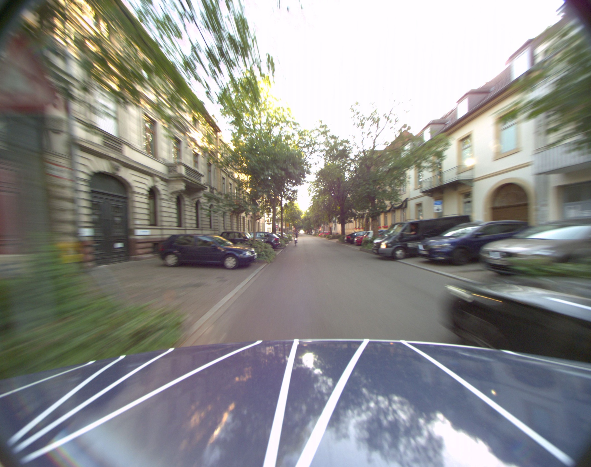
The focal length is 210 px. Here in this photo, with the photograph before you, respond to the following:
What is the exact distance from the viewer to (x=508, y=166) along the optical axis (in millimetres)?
11397

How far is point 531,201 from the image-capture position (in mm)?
10281

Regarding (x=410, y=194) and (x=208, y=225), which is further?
(x=410, y=194)

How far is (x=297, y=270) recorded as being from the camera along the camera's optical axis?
912cm

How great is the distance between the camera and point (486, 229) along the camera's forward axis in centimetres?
813

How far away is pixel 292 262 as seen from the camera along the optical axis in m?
11.8

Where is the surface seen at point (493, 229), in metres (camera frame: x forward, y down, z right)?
(8.10, -0.24, 7.70)

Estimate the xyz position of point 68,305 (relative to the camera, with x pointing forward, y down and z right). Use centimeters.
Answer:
(239, 80, -263)

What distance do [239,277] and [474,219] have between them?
15259mm

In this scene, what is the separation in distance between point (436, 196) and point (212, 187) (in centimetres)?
2001

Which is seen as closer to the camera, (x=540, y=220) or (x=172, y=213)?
(x=540, y=220)

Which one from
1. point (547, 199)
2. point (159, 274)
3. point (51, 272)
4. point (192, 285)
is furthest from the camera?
point (547, 199)

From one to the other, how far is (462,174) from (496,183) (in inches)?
107

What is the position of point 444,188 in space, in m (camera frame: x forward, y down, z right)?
(15.68, -3.58, 11.16)

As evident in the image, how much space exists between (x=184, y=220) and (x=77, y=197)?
7181mm

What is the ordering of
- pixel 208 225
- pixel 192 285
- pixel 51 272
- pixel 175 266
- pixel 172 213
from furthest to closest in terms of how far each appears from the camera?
pixel 208 225 > pixel 172 213 > pixel 175 266 > pixel 192 285 > pixel 51 272

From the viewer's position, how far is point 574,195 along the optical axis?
8967mm

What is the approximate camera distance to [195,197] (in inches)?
605

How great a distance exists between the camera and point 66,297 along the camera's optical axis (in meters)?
2.34

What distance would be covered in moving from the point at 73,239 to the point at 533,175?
18.7 meters

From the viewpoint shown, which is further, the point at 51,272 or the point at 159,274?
the point at 159,274

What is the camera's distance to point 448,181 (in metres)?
16.1

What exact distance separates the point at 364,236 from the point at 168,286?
52.4 ft
